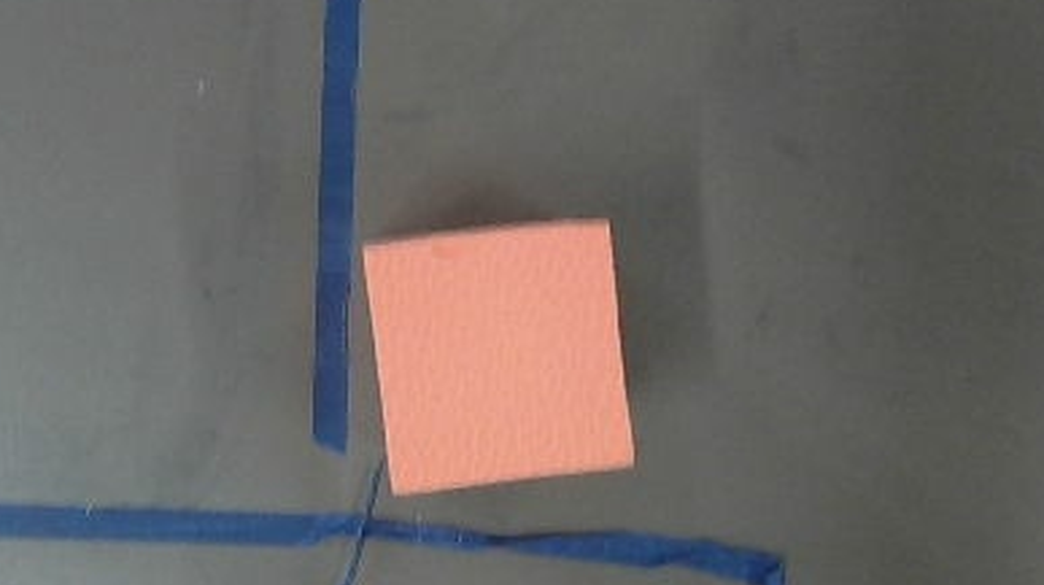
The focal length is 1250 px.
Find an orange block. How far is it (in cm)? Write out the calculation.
Location: (492, 319)
Opposite edges: (484, 231), (515, 477)
Apparent span = sqrt((515 - 484)^2 + (477 - 231)^2) = 248 px
Real span: about 5.9 cm
Distance = focal length * real span / apparent span = 1250 * 5.9 / 248 = 29.7 cm
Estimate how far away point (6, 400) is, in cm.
35.8
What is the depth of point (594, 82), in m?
0.352
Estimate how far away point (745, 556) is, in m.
0.365
